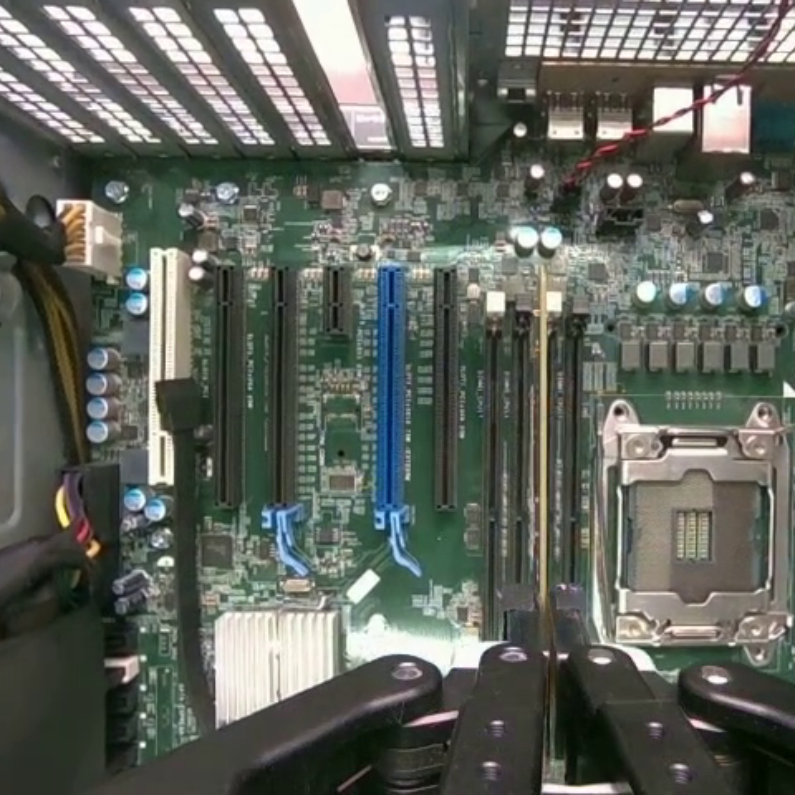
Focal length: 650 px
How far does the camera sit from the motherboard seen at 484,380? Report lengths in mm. 249 mm
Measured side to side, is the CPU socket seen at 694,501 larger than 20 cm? No
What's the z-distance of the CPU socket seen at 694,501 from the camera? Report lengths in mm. 250 mm
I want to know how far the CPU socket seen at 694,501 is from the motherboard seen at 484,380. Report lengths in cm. 9.3 cm
